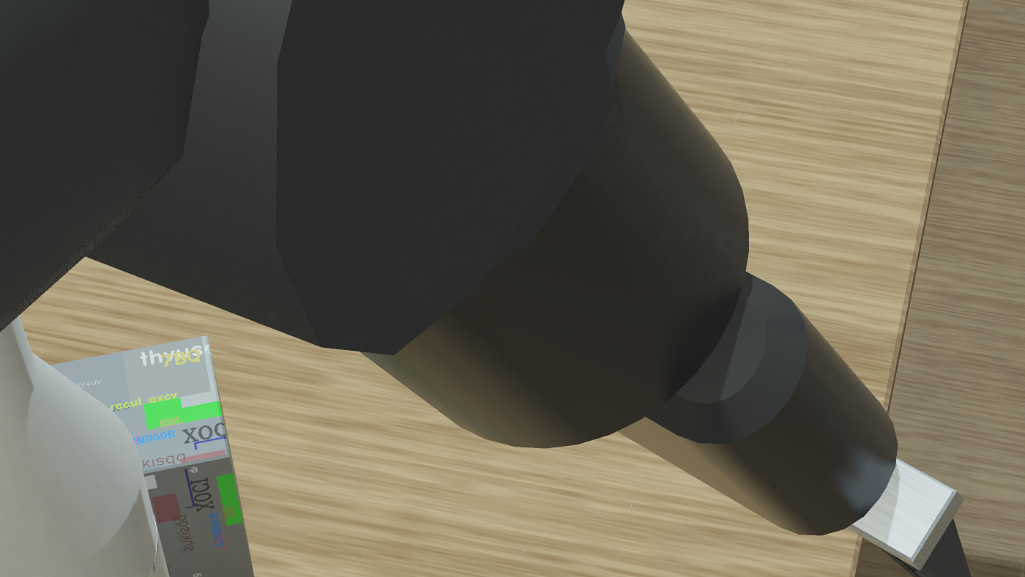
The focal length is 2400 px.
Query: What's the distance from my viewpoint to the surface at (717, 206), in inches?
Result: 14.4 inches
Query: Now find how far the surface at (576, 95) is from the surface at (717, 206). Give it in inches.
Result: 2.7 inches
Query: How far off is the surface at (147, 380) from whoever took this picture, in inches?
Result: 34.3 inches
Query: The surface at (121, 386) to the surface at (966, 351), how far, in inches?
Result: 40.8 inches
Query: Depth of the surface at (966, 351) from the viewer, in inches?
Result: 70.4 inches
